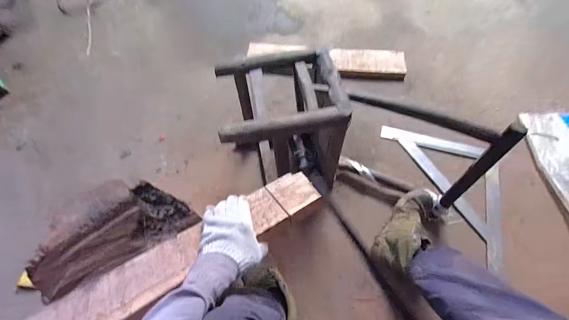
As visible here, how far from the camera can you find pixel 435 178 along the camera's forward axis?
3.056 feet

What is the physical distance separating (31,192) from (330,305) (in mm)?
1059

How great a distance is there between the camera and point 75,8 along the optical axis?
1.321 m

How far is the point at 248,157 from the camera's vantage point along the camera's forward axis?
1011mm

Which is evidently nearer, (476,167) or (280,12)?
(476,167)

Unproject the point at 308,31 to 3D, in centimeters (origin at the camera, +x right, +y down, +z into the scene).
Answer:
(11.8, -62.1, 133.2)

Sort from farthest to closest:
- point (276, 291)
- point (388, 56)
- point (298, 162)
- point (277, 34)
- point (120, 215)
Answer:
point (277, 34), point (388, 56), point (298, 162), point (276, 291), point (120, 215)

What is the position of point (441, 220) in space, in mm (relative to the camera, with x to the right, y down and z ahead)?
(499, 192, 874)

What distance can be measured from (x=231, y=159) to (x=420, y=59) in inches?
37.15

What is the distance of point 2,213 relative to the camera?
0.940 m

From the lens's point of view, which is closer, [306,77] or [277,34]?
[306,77]

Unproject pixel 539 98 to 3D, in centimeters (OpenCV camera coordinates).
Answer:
(98.9, -24.0, 107.0)

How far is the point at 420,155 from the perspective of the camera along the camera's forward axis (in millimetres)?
972

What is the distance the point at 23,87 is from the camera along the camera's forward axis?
1132 mm

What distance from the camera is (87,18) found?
130.9 centimetres

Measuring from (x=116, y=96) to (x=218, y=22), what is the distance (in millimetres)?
583

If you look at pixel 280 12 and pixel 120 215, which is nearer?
pixel 120 215

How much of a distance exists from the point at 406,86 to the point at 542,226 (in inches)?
26.57

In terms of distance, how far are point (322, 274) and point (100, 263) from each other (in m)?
0.554

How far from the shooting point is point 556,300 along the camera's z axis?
816 millimetres

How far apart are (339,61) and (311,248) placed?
80.2 centimetres

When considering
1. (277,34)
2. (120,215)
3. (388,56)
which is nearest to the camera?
(120,215)

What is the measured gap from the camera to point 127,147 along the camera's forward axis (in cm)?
101.1
